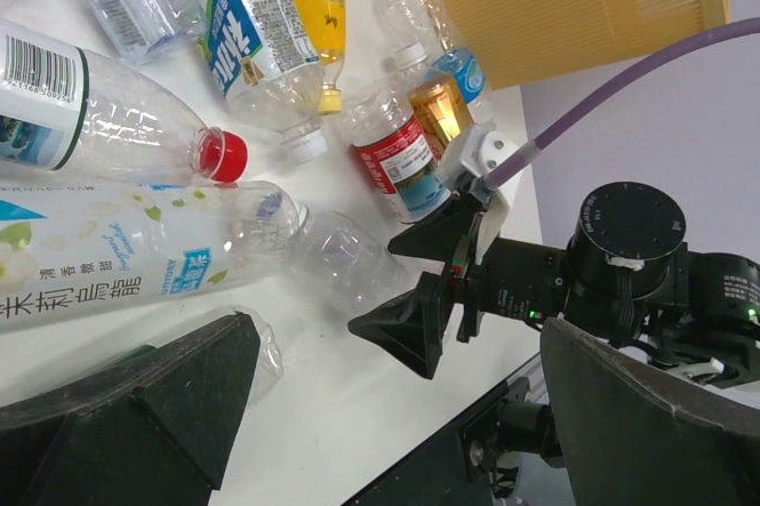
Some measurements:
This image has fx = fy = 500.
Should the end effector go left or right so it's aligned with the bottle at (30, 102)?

left

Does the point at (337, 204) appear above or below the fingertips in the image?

above

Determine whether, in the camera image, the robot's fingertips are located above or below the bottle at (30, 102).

below

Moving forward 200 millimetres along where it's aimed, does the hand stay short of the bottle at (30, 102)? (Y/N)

N

